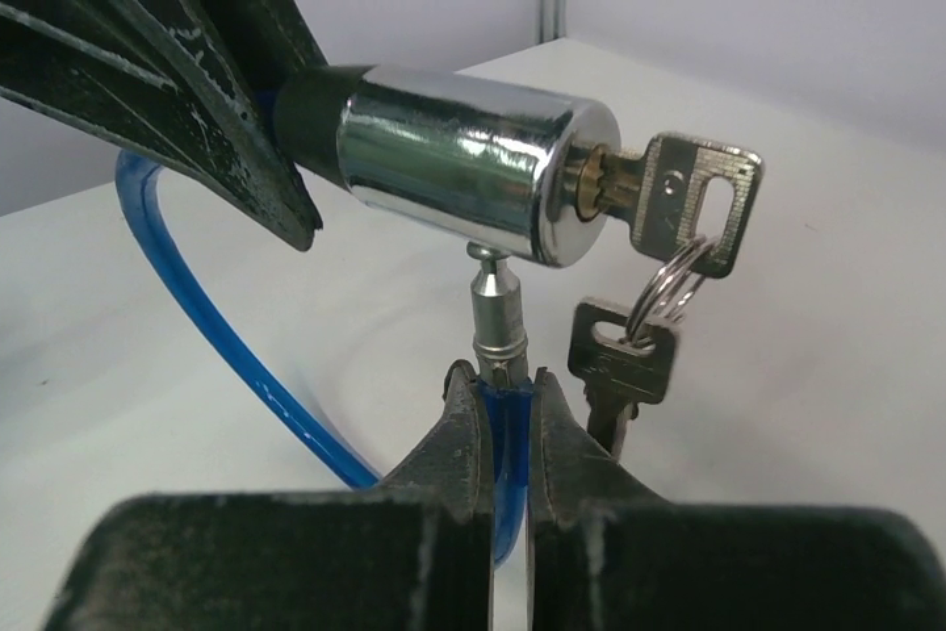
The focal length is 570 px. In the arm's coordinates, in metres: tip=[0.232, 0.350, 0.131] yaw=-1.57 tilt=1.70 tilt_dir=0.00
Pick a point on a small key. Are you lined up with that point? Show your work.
Small key: pixel (622, 371)
Spot straight below the gripper: (528, 582)
Gap right in the picture: about 0.020 m
Gap up in the picture: about -0.033 m, after correcting for the viewing angle (in raw pixels, the point is above the landing spot)
Picture right, in the arm's axes = (cos(yaw), sin(yaw)) = (cos(-1.57), sin(-1.57)) = (0.001, -1.000)
Picture up, in the arm's axes = (-sin(yaw), cos(yaw)) = (1.000, 0.001)
Move = gap right * picture right + gap up * picture up = 0.020 * (0.001, -1.000) + (-0.033) * (1.000, 0.001) = (-0.033, -0.020) m
Target = tip + move = (0.232, 0.350) + (-0.033, -0.020) = (0.199, 0.330) m
Distance to move = sqrt((-0.033)^2 + (-0.020)^2) = 0.039 m
Lined up (within 0.02 m)? 0.039 >= 0.02, so no
